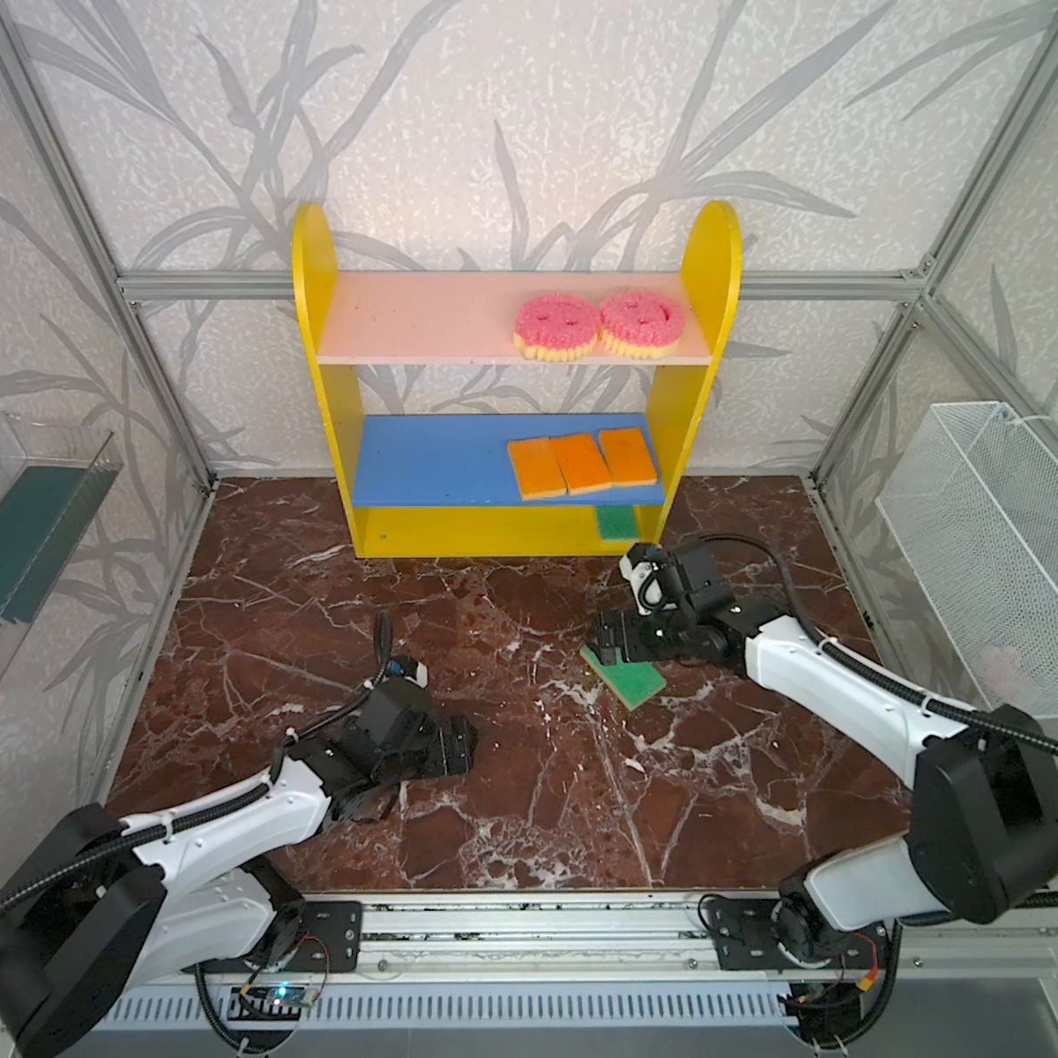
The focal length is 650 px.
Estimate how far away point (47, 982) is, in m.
0.408
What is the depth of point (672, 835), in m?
0.828
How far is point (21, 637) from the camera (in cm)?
63.2
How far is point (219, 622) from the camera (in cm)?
103.7
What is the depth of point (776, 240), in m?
0.942
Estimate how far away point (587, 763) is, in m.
0.890
